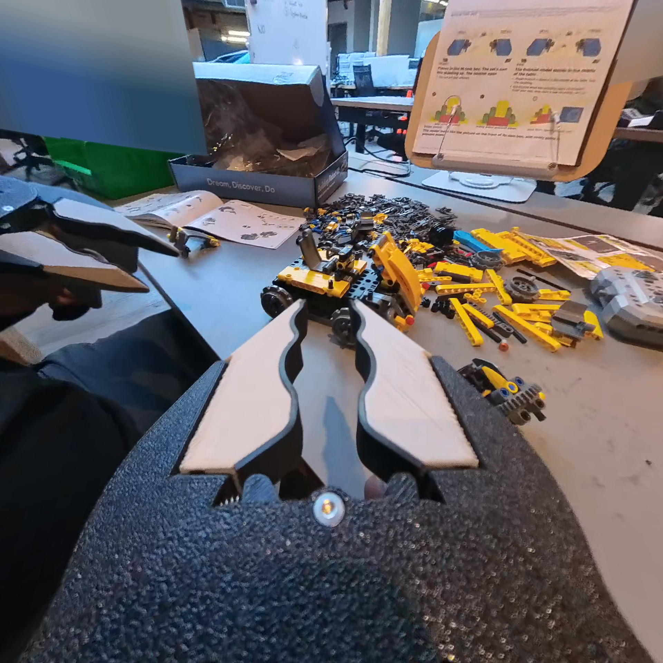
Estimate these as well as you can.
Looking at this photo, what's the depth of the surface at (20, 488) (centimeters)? 15.0 cm
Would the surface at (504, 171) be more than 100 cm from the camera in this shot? Nope
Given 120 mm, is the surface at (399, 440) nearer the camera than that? Yep
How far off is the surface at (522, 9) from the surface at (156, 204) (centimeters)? 72.9 cm
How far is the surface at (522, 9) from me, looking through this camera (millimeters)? 479 mm
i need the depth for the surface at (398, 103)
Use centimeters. 187.7 cm
